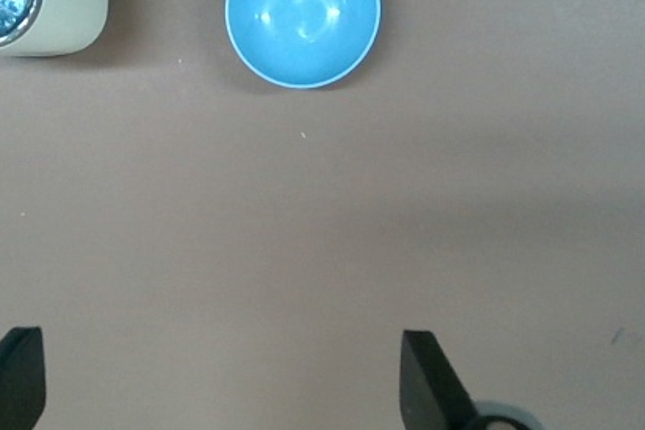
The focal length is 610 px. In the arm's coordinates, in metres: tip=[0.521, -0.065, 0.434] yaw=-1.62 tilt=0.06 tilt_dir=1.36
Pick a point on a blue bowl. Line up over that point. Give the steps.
Blue bowl: at (302, 10)
Going straight down, the gripper lands at: (277, 166)
Offset right in the picture ≈ 0.027 m
Offset up in the picture ≈ 0.148 m
Picture right, in the arm's axes = (cos(yaw), sin(yaw)) = (cos(-1.62), sin(-1.62)) = (-0.049, -0.999)
Picture up, in the arm's axes = (-sin(yaw), cos(yaw)) = (0.999, -0.049)
Move = offset right × picture right + offset up × picture up = 0.027 × (-0.049, -0.999) + 0.148 × (0.999, -0.049) = (0.147, -0.034) m
Target = tip + move = (0.521, -0.065) + (0.147, -0.034) = (0.668, -0.099) m
Length of the move = √(0.147² + (-0.034)²) = 0.151 m
Lined up to begin with (within 0.02 m)? 0.151 ≥ 0.02, so no
